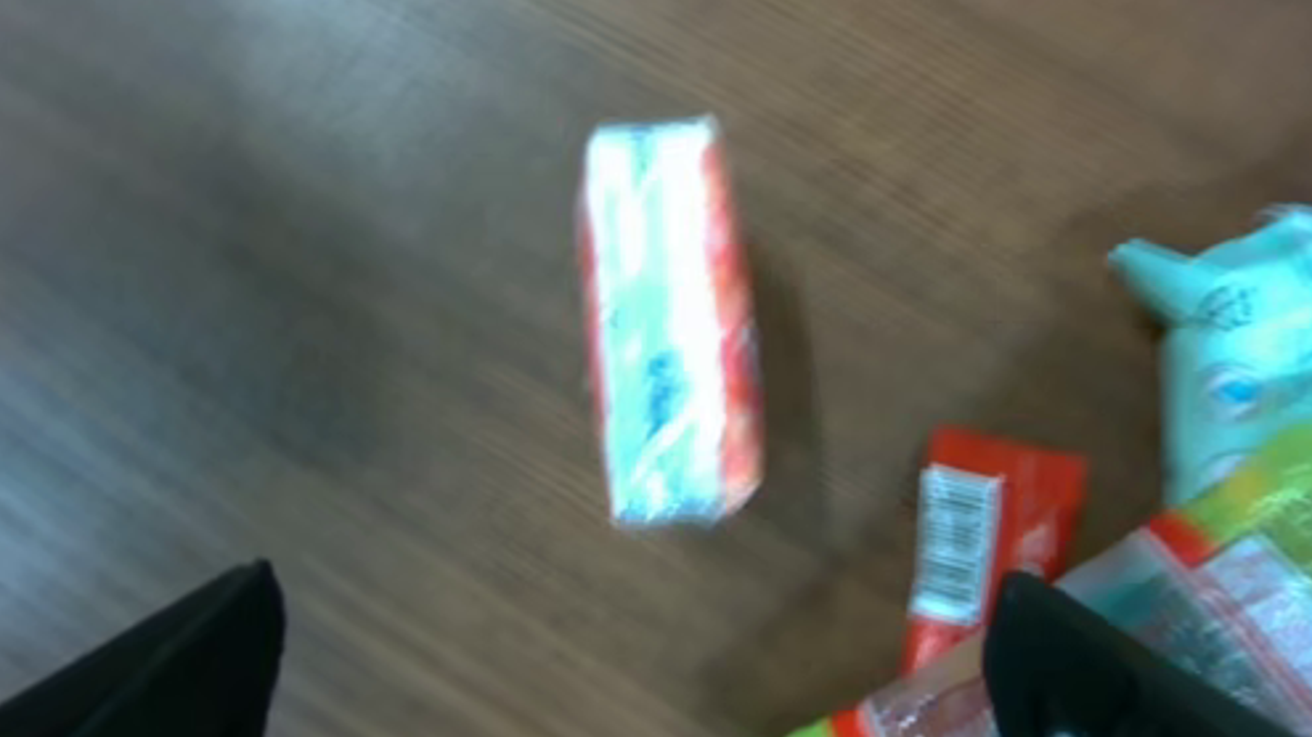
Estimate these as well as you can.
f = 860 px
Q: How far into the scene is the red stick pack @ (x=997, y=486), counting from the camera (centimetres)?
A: about 19.7 centimetres
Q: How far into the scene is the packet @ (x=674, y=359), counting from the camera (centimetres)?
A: about 15.4 centimetres
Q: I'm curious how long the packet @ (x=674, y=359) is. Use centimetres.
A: about 7.3 centimetres
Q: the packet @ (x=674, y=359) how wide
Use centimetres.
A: about 3.0 centimetres
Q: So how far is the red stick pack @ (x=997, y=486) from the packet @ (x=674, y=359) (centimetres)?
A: about 9.4 centimetres
